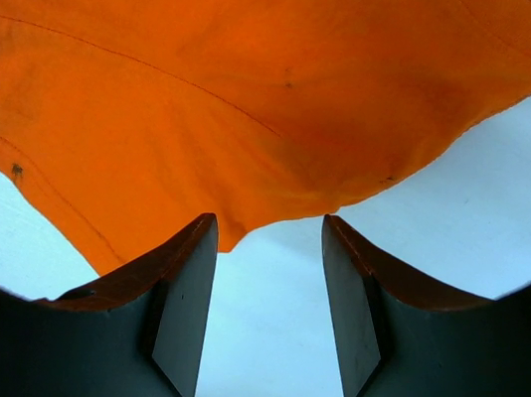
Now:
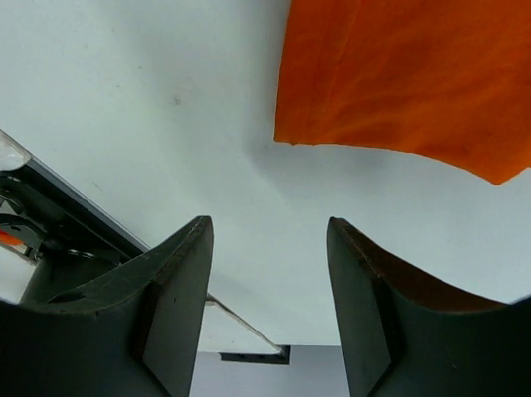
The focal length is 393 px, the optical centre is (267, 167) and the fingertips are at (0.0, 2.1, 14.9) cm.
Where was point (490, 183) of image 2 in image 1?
[223, 253]
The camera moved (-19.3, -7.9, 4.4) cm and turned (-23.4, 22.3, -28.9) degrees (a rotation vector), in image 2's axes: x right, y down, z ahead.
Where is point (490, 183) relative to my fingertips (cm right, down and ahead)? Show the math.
Same point in image 1: (223, 253)
Lens distortion: small
Corrected for the turn = (223, 253) rotated by (23.4, -22.3, 28.9) degrees = (56, 15)
Parallax in x = 56 - 490 = -434 px
Pixels from centre = 56 - 267 = -211 px
Depth = (focal length * move right - pixels from centre * move ahead) / parallax = (393 * (-19.3) - (-211) * 4.4) / (-434) = (-7584.9 - (-928.4)) / (-434) = -6656.5 / (-434) = 15.3 cm
Right of the camera = (x - centre x) * depth / focal length = (490 - 267) * 15.3 / 393 = 8.7 cm
Down from the camera = (y - centre y) * depth / focal length = (183 - 167) * 15.3 / 393 = 0.6 cm
Offset = (right, down, depth) - fingertips = (8.7, 0.6, 15.3) - (0.0, 2.1, 14.9) = (8.7, -1.5, 0.4) cm
Would closing now pinch that exact spot? no
